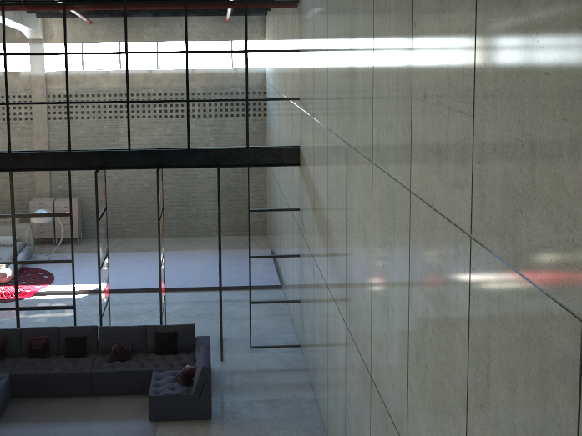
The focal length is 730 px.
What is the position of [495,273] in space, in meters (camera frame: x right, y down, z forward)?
(1.19, 0.31, 4.45)

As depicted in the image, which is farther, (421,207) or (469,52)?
(421,207)

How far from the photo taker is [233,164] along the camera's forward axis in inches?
528

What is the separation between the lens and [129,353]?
12.7 meters

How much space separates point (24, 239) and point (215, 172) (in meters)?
8.68

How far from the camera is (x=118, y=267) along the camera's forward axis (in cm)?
1864

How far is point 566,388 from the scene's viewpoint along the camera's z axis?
3680 mm

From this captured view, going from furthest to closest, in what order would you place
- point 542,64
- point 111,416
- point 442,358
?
point 111,416 → point 442,358 → point 542,64

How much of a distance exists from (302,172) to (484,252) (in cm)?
865

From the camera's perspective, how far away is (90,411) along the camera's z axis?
38.9 ft

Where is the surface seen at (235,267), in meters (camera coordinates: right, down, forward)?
(-1.42, 1.22, 18.73)

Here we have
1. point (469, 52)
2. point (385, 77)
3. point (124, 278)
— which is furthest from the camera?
point (124, 278)

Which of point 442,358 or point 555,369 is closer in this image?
point 555,369

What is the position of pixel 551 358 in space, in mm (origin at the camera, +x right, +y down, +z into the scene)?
(1266, 674, 3813)

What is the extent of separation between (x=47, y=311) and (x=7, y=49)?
4.89m

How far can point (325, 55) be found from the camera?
10.2m

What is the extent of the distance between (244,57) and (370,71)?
5945 mm

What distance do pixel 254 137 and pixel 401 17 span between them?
736 centimetres

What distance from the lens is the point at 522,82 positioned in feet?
12.8

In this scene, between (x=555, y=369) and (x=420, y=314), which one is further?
(x=420, y=314)

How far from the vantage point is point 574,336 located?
3.57 m

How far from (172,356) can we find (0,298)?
3522mm

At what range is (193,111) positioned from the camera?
1310 centimetres
